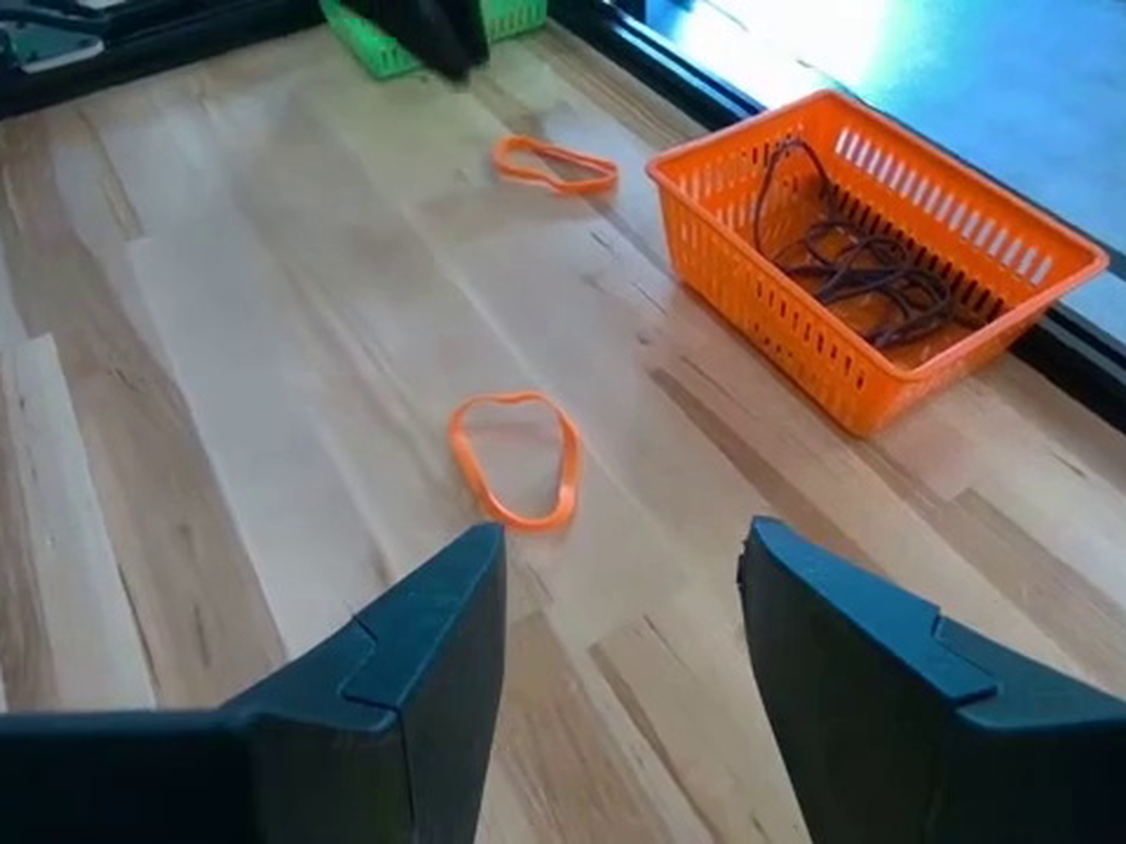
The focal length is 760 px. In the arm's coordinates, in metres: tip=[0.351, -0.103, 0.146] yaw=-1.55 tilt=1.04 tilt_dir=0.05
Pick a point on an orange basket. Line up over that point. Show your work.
Orange basket: at (981, 237)
Spot straight below the gripper: (622, 806)
Offset right in the picture ≈ 0.163 m
Offset up in the picture ≈ 0.212 m
Picture right, in the arm's axes = (cos(yaw), sin(yaw)) = (cos(-1.55), sin(-1.55)) = (0.021, -1.000)
Picture up, in the arm's axes = (-sin(yaw), cos(yaw)) = (1.000, 0.021)
Move = offset right · picture right + offset up · picture up = 0.163 · (0.021, -1.000) + 0.212 · (1.000, 0.021) = (0.215, -0.159) m
Goal = tip + move = (0.351, -0.103) + (0.215, -0.159) = (0.566, -0.262) m
Length of the move = √(0.215² + (-0.159)²) = 0.267 m
Lined up before the move (within 0.02 m)? 0.267 ≥ 0.02, so no
